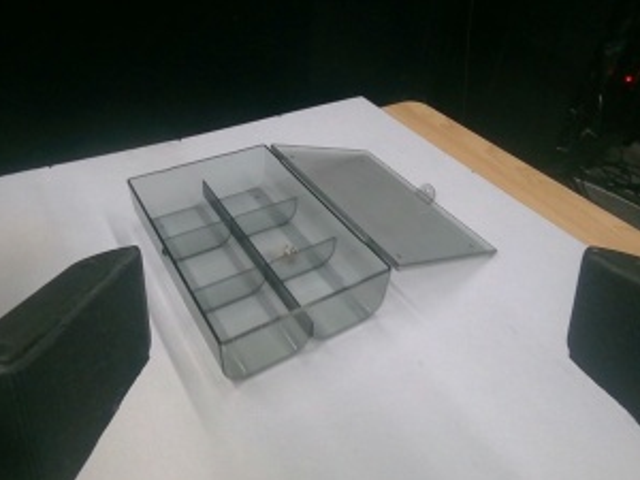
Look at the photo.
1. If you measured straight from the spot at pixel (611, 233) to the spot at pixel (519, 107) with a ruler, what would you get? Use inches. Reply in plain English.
Estimated: 47.5 in.
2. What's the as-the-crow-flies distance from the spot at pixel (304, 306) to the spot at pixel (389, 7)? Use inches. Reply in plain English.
Just about 37.2 in.
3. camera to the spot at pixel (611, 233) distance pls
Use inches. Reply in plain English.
Around 17.8 in.
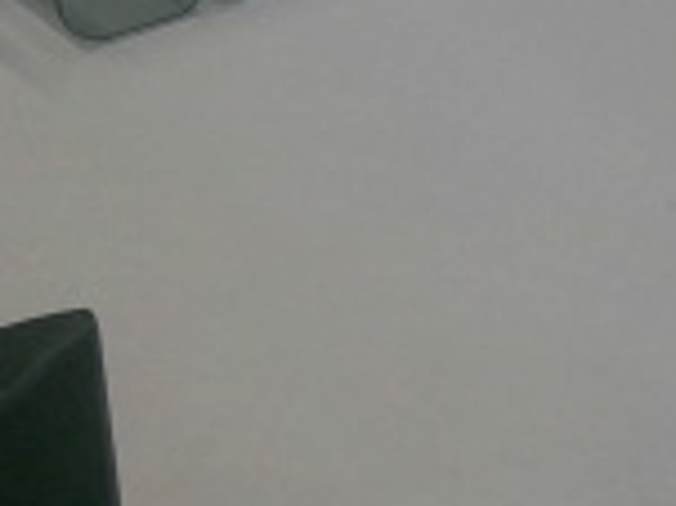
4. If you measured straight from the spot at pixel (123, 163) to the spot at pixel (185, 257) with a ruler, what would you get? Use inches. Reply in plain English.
Estimated: 2.2 in.
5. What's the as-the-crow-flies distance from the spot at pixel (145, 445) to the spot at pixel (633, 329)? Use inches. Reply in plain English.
Just about 5.1 in.
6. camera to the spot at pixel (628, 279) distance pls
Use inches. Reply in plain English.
Around 10.7 in.
